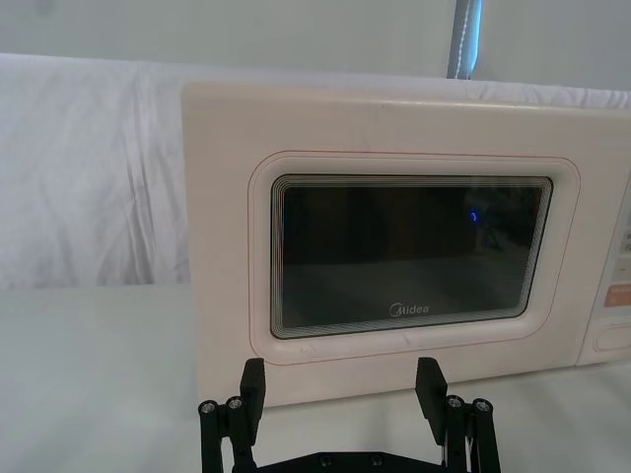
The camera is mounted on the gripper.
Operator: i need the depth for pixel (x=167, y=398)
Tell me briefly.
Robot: Depth: 347mm.
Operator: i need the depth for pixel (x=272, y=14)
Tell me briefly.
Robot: Pixel (x=272, y=14) sits about 796mm away.
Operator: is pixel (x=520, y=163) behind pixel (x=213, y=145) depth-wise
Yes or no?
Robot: yes
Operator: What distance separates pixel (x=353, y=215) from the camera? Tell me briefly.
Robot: Around 283mm.
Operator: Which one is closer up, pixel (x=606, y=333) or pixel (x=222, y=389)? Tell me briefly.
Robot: Pixel (x=222, y=389) sits closer.
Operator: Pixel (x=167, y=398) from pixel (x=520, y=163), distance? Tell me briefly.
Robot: Approximately 356mm.
